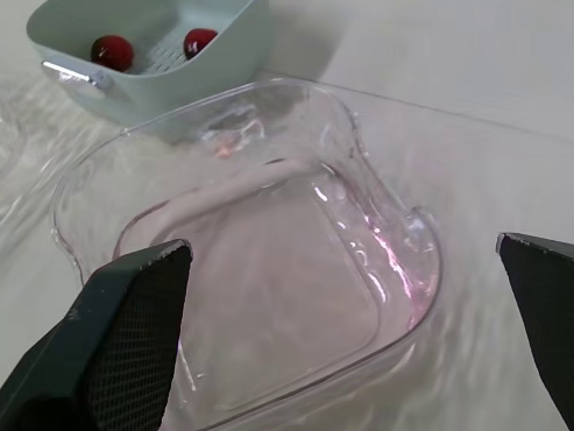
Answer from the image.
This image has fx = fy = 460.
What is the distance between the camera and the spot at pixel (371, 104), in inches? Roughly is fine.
About 13 inches.

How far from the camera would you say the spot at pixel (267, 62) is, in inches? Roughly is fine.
Around 14 inches.

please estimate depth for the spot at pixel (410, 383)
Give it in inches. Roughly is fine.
9 inches.

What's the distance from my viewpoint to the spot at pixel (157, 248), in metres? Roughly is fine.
0.09 metres.

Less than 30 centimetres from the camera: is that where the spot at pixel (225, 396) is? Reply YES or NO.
YES.

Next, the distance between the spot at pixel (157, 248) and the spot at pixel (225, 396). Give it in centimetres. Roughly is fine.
My estimate is 16 centimetres.

